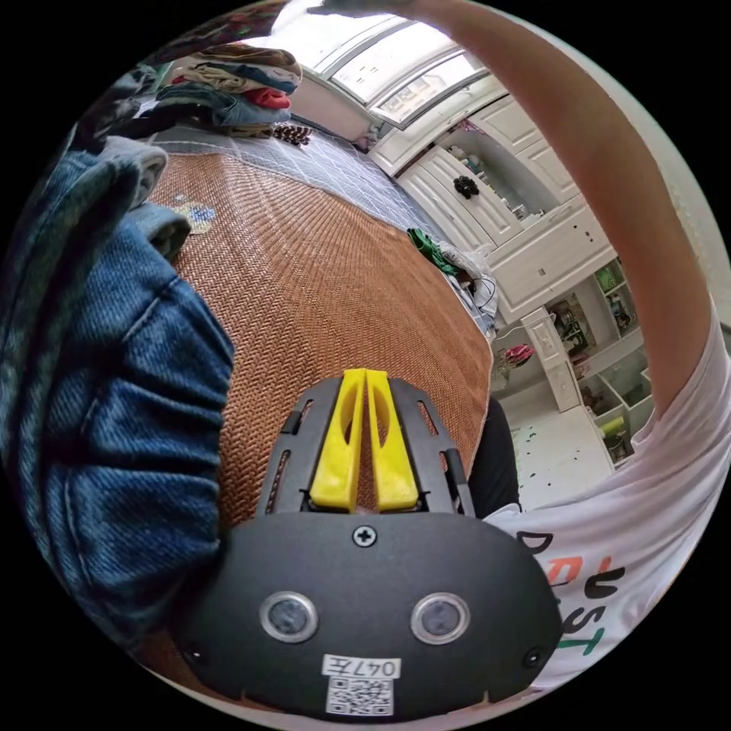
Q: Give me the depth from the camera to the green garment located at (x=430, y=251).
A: 114.0 cm
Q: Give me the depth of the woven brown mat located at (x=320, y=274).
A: 35.0 cm
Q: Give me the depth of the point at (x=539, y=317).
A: 171.2 cm
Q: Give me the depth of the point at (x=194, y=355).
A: 8.3 cm
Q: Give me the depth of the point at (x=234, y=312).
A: 20.6 cm
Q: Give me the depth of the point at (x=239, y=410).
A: 16.7 cm
